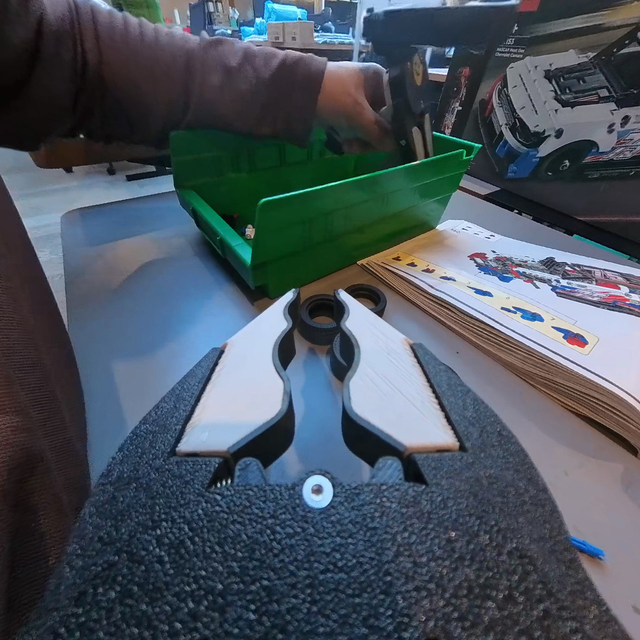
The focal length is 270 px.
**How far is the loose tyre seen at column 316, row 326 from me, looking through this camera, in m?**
0.215 m

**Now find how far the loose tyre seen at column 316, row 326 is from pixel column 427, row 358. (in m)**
0.130 m

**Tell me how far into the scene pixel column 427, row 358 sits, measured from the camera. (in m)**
0.091 m

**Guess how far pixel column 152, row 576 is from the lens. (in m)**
0.041 m

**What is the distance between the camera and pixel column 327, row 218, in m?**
0.230 m

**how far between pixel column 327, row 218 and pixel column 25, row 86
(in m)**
0.267 m

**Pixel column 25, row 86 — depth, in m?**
0.219 m

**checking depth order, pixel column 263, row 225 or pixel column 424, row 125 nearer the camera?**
Pixel column 263, row 225

